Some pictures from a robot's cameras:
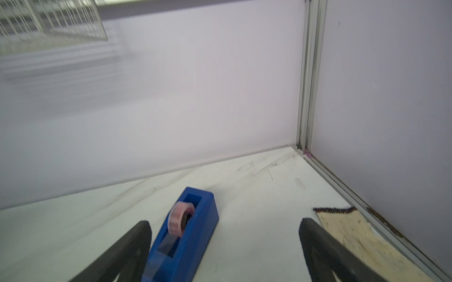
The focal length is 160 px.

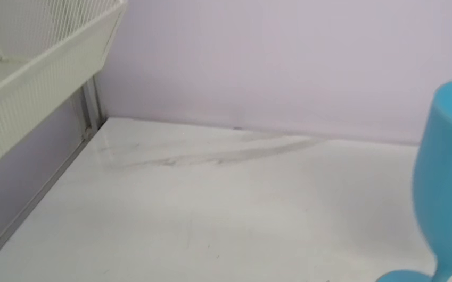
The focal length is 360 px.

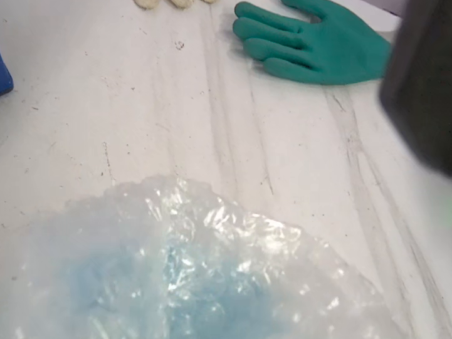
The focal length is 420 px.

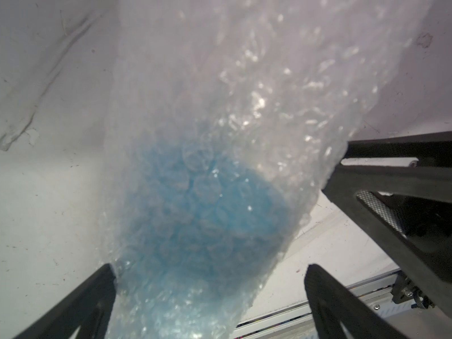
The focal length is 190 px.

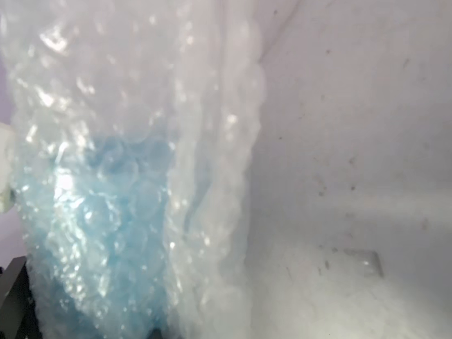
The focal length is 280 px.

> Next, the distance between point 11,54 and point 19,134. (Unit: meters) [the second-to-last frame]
0.04m
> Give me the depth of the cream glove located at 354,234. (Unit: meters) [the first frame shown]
0.25m
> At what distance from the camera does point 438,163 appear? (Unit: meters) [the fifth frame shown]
0.10m
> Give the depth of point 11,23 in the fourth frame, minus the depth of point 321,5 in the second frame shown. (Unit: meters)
-0.36m
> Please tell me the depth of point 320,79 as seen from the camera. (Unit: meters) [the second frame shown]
0.49m
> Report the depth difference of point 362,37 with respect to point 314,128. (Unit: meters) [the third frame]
0.08m
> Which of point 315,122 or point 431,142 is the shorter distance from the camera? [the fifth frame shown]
Point 431,142
